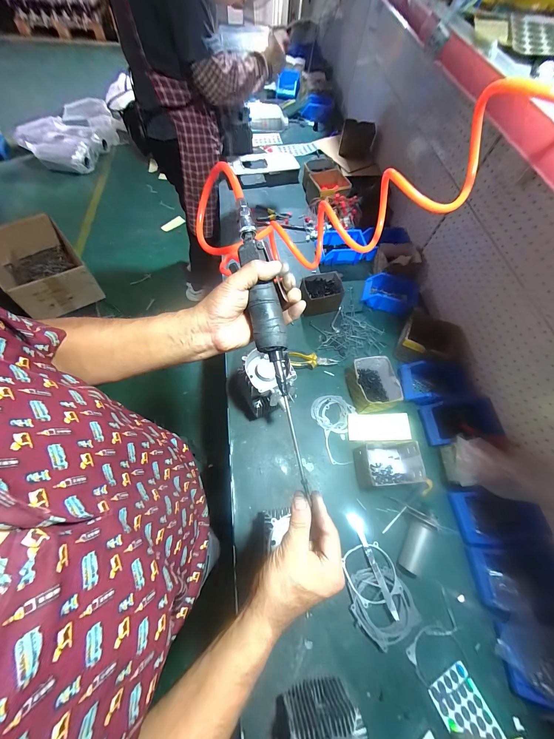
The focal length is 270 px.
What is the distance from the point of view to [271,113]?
4.699 feet

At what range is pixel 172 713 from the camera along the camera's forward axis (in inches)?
10.19

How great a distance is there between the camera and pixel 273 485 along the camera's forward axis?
0.736 meters

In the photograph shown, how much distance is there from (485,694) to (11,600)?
92.4 centimetres

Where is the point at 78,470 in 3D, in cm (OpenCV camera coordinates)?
(-15.6, 7.9, 21.4)

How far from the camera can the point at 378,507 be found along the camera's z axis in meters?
0.727

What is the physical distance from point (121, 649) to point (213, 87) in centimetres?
122.7

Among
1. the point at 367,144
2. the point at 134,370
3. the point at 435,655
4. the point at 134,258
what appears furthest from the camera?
the point at 134,258

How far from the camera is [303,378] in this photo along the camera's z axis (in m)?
0.875

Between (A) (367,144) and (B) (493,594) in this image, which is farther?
(A) (367,144)

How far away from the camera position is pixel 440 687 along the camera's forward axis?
0.579m

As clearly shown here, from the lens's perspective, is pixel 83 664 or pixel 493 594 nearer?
pixel 83 664

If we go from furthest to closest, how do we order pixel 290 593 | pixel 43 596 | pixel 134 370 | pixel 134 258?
pixel 134 258, pixel 134 370, pixel 290 593, pixel 43 596

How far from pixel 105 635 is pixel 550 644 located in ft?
2.833

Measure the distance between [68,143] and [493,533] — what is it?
3.121 meters

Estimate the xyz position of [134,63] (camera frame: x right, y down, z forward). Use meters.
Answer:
(-0.452, -0.968, 0.861)

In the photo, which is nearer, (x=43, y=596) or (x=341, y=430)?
(x=43, y=596)

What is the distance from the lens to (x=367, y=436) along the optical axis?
2.585 ft

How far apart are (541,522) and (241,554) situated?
28.69 inches

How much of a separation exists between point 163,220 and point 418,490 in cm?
237.7

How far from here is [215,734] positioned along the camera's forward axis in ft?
0.803

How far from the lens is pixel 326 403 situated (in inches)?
33.04

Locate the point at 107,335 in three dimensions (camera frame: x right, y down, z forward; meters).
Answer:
(-0.214, -0.043, 0.345)
